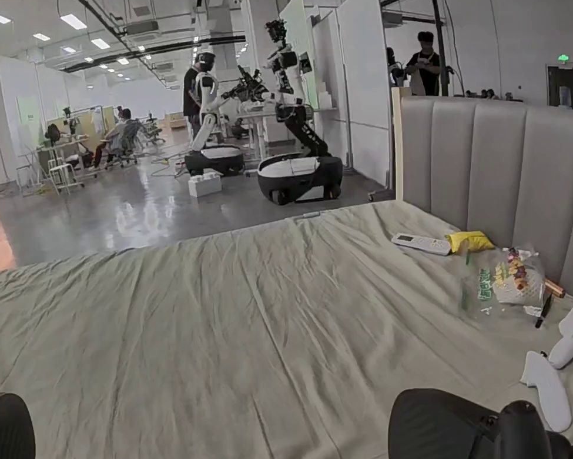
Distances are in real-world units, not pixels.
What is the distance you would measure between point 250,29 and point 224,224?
442.7cm

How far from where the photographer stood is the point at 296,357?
1.615 feet

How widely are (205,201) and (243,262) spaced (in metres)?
2.48

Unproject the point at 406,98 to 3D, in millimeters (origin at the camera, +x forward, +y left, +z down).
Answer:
(1000, -403, -414)

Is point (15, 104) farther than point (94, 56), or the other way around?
point (94, 56)

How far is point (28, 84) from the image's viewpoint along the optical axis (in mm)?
5344

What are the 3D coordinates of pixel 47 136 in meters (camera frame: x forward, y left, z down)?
(4.659, 4.109, -1.701)

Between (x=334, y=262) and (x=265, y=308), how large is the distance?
22.7 cm

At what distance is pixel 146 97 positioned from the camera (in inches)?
242.38

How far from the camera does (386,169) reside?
108.09 inches

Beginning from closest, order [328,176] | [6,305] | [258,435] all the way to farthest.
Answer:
[258,435] < [6,305] < [328,176]

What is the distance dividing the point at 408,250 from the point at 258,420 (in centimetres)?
55.3

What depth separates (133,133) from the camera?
5991 mm

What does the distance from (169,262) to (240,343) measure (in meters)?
0.39

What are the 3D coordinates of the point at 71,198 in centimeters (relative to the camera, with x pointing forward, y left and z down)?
(402.2, 300.0, -46.3)

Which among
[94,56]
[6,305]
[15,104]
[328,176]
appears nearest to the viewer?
[6,305]

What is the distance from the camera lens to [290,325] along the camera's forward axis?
56.9 centimetres

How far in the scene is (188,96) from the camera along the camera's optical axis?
3.97 m

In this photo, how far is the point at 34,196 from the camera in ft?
14.62

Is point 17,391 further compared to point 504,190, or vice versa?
point 504,190

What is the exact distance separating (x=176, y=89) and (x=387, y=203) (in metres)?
6.45

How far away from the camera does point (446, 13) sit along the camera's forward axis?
22.128 feet

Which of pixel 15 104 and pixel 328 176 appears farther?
pixel 15 104
